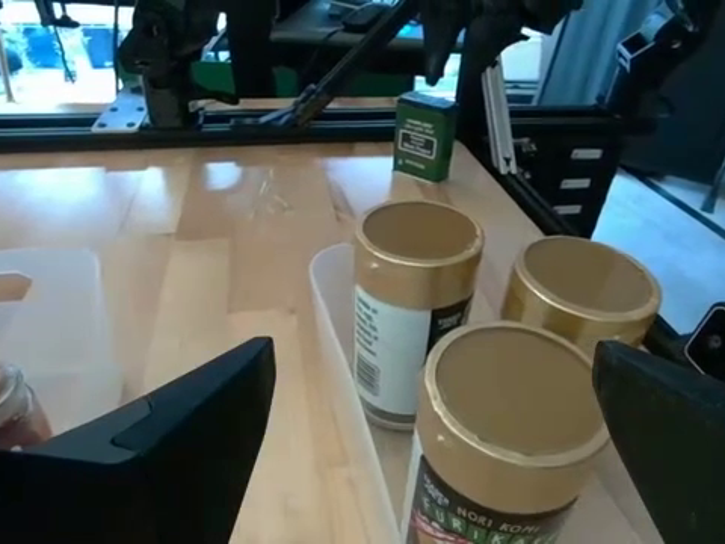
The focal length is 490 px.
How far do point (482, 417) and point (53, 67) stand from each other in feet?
12.051

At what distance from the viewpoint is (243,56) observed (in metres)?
0.868

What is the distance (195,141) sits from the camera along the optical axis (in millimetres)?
575

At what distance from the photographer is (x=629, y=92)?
643mm

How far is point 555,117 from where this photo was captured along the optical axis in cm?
64.2

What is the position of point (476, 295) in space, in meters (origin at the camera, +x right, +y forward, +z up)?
(0.088, 0.373, -0.018)

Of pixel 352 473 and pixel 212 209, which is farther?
pixel 212 209

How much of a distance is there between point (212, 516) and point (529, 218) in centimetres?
44.5

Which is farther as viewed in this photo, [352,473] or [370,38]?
[370,38]

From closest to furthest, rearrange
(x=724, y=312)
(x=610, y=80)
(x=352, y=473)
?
(x=352, y=473)
(x=724, y=312)
(x=610, y=80)

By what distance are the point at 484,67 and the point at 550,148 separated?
14.8 cm

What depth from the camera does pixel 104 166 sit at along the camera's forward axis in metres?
0.528

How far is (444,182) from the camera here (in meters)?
0.532

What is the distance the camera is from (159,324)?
334 millimetres

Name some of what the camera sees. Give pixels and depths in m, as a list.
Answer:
- lone dark container (423, 136): 0.514 m
- jars (508, 408): 0.143 m

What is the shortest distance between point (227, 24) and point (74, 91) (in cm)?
249.2

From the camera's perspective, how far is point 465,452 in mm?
136

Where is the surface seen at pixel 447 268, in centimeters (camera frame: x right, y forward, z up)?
(3.6, 20.3, 0.2)
